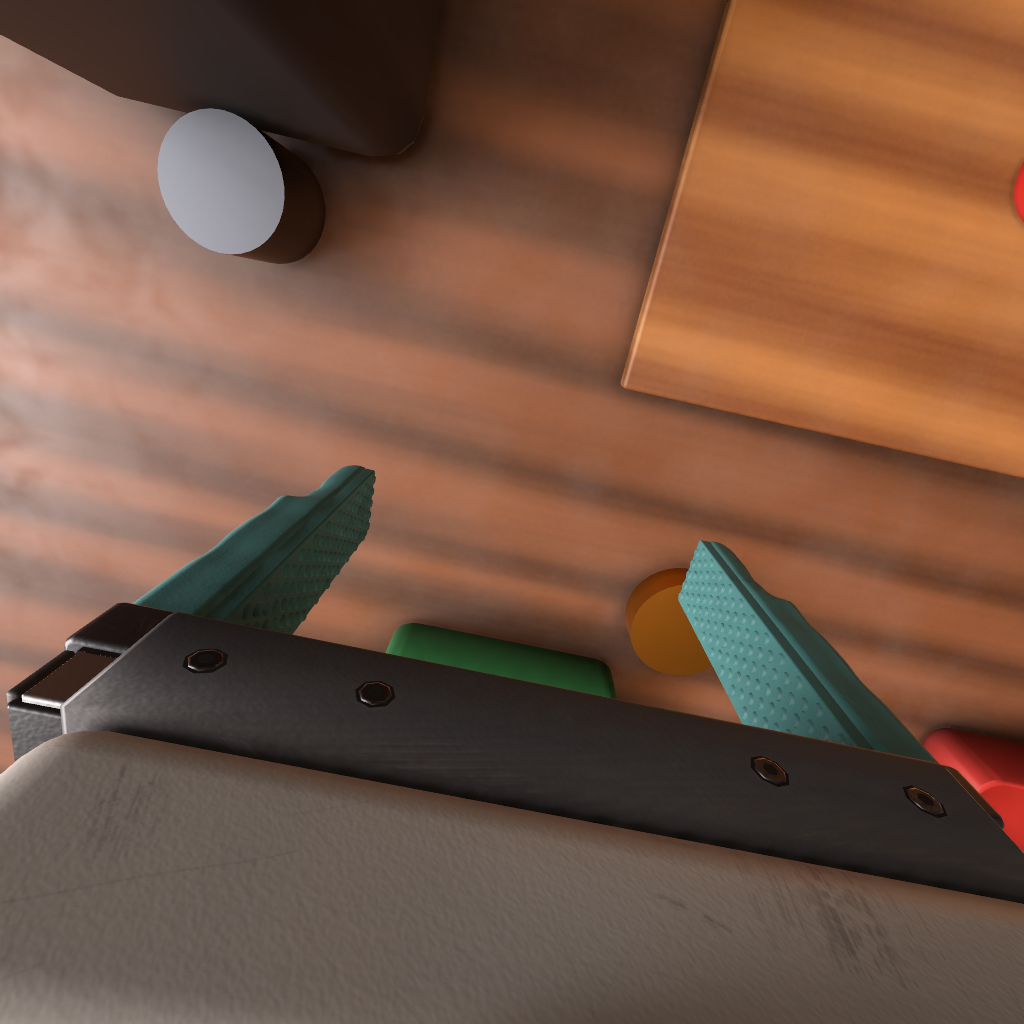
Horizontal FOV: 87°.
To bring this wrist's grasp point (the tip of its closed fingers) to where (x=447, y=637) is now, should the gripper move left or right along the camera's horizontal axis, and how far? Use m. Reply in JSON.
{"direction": "left", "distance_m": 0.040}

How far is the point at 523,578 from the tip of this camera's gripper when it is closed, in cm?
9.8

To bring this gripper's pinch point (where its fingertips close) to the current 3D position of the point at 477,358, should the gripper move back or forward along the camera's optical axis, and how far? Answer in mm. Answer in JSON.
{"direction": "forward", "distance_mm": 58}

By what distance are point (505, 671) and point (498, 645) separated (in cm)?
2.1

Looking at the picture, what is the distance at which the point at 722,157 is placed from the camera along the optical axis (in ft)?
0.673

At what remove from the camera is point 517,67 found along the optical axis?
0.206 meters

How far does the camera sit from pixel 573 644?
0.961ft

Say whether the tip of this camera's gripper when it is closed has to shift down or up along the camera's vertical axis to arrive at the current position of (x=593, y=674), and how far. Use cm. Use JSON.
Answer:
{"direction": "down", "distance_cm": 7.5}

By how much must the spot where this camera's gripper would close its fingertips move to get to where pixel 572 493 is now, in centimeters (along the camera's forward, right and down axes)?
(7.8, 2.3, -1.8)

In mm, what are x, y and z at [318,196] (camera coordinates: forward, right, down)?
(217, -78, -127)

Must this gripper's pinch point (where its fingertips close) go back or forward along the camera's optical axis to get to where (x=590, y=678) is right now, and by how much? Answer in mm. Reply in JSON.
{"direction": "forward", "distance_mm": 88}

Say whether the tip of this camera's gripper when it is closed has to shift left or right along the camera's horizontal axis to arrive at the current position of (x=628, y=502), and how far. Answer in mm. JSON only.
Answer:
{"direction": "right", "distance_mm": 50}

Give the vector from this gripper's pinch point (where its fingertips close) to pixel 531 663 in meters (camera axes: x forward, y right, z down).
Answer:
(0.090, 0.003, 0.069)

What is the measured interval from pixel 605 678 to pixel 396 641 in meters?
0.108

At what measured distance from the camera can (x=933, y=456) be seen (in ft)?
0.794

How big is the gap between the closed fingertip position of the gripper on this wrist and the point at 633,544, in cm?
10.2

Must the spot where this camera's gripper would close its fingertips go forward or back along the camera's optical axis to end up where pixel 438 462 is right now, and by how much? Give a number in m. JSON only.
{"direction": "forward", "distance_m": 0.075}

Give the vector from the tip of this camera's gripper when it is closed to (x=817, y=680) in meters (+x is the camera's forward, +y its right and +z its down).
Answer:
(-0.072, 0.057, 0.027)

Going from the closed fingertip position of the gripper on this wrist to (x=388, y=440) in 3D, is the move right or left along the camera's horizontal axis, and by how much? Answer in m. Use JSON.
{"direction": "left", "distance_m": 0.066}

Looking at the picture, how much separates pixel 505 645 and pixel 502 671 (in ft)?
0.073
